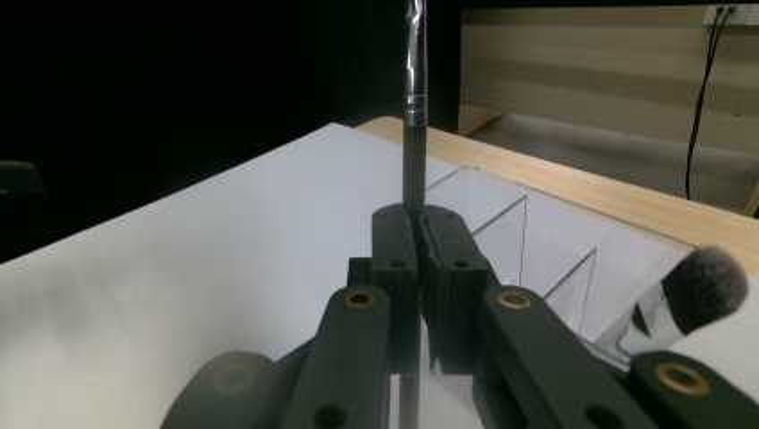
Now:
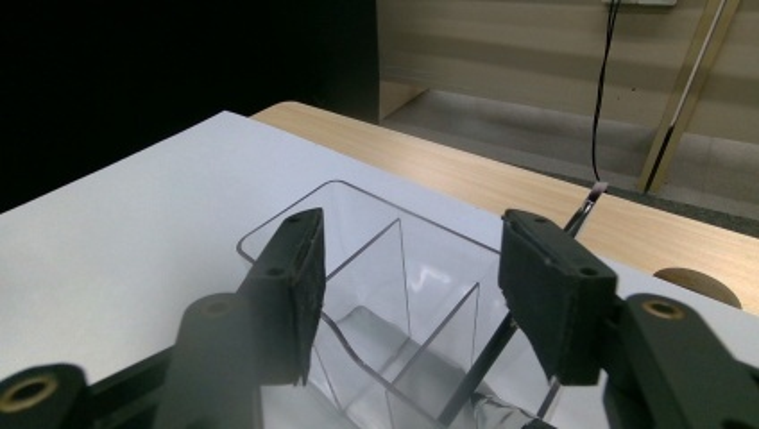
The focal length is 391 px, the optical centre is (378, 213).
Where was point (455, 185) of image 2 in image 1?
[550, 192]
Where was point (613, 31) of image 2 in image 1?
[714, 54]
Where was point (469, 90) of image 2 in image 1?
[550, 114]
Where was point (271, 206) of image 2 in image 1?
[383, 201]
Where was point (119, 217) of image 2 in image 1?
[255, 204]
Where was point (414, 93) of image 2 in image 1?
[490, 117]
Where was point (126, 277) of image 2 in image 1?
[267, 250]
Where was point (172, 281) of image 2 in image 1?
[305, 254]
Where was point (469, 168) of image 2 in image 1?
[564, 178]
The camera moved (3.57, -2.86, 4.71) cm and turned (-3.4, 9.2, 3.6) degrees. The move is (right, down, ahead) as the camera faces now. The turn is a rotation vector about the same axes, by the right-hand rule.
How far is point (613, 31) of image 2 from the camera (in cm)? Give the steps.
In image 1: (714, 54)
Lens distortion: small
Without the rotation = (714, 54) rotated by (3.4, -9.2, -3.6) degrees = (614, 28)
Parallax in y = 28 - 31 = -3 px, too small to triangulate
Depth by eye: about 108.8 cm
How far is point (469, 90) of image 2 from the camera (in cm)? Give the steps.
In image 1: (550, 114)
Lens distortion: small
Without the rotation = (550, 114) rotated by (3.4, -9.2, -3.6) degrees = (475, 87)
Parallax in x = 475 - 469 = 6 px, too small to triangulate
Depth by eye: about 146.1 cm
